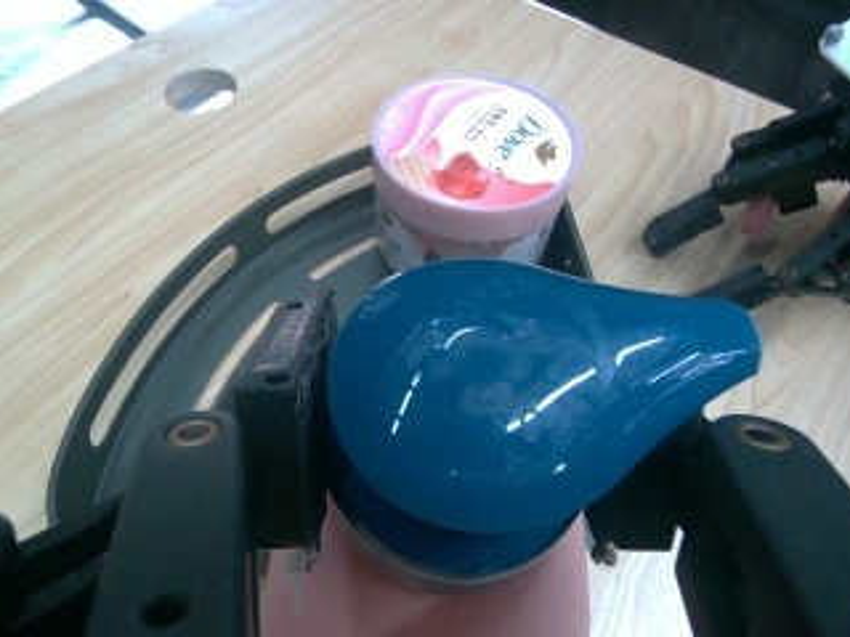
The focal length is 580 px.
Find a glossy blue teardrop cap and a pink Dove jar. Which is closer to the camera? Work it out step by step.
Glossy blue teardrop cap: pixel (516, 372), depth ≈ 7.2 cm
Pink Dove jar: pixel (474, 139), depth ≈ 26.6 cm
Compare the depths: 7.2 < 26.6
Closer: glossy blue teardrop cap
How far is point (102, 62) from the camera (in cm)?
42.0
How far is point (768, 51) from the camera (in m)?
1.059
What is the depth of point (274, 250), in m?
0.315
